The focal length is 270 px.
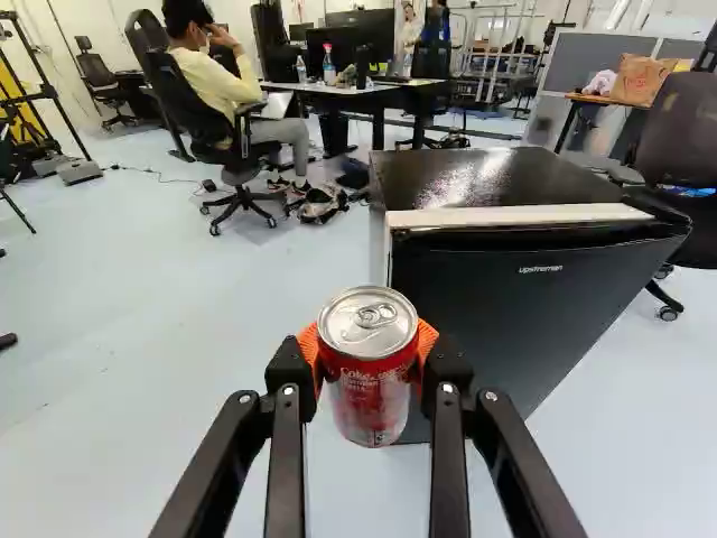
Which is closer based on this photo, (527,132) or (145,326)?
(145,326)

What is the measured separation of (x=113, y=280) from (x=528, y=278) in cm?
205.7

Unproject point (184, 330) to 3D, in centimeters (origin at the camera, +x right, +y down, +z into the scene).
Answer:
(-86.8, 24.3, 125.2)

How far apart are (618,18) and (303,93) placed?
11.678 feet

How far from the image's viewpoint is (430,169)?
57.5cm

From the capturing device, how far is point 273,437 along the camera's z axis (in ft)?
0.341

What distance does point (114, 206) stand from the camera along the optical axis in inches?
90.79

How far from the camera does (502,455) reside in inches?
4.03

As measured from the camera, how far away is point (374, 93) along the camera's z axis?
1692mm

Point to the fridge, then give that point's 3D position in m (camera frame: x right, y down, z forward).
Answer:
(493,181), at (0.245, -0.192, 0.525)

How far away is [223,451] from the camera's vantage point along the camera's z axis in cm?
9.9

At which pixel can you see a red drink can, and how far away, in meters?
[370,387], 0.136 meters

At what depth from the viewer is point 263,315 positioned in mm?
1322

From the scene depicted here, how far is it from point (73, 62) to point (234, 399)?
22.908 ft

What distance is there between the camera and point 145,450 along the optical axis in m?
0.859

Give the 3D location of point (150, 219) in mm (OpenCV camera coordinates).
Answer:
(-1733, -472, 2108)

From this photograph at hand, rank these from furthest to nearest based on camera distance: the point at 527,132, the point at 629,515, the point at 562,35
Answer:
the point at 527,132 > the point at 562,35 > the point at 629,515

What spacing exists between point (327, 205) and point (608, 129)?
301.1 centimetres

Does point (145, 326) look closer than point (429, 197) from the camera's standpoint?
No
